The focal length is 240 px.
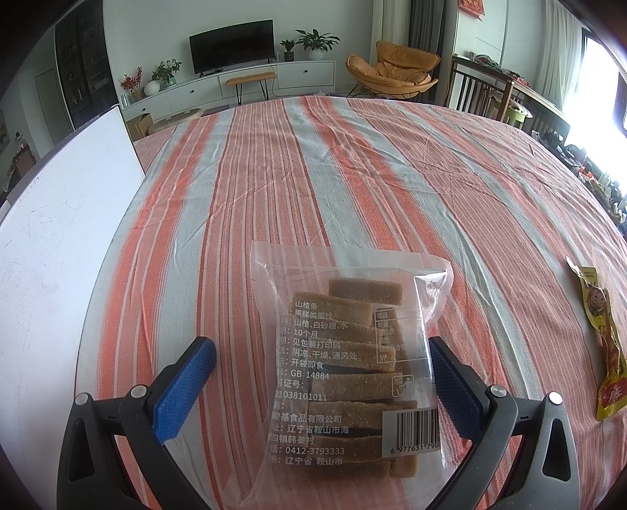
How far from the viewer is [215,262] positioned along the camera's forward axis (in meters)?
0.140

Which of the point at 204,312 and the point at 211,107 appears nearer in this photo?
the point at 204,312

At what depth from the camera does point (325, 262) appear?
0.140 m

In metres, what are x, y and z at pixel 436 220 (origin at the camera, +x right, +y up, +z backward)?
(0.089, 0.036, -0.163)

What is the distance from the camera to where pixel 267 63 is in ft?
5.629

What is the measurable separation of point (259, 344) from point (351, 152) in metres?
0.197

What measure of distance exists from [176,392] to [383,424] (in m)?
0.073

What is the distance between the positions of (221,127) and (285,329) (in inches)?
12.46

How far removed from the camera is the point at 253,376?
0.101 meters

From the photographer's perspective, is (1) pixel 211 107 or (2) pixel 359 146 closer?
(2) pixel 359 146

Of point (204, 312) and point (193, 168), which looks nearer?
point (204, 312)

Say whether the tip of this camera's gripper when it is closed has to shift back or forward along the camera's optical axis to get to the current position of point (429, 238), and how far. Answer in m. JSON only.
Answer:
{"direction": "forward", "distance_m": 0.021}

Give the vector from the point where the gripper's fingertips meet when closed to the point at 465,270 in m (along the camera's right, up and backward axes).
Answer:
(0.097, 0.033, -0.006)

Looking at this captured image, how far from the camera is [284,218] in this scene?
0.162 meters

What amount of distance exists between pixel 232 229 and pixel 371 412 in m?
0.139

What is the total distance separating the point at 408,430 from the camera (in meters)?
0.063

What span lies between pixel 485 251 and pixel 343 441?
0.158 m

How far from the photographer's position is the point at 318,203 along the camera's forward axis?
0.561ft

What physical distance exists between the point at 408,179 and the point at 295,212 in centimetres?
10.8

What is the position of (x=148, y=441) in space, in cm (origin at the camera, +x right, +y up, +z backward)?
(-4.4, -4.5, -3.8)

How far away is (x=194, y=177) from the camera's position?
201 millimetres

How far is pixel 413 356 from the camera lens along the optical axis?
8.2cm

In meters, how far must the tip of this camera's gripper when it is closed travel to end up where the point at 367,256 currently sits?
0.053

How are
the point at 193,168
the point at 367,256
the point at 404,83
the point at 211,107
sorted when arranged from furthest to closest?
the point at 211,107 > the point at 404,83 > the point at 193,168 > the point at 367,256

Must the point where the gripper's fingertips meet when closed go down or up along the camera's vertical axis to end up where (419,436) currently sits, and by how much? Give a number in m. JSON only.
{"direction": "down", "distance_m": 0.022}

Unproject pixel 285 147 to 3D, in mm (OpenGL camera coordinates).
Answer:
(-33, 126, -228)

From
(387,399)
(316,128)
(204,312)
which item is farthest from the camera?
(316,128)
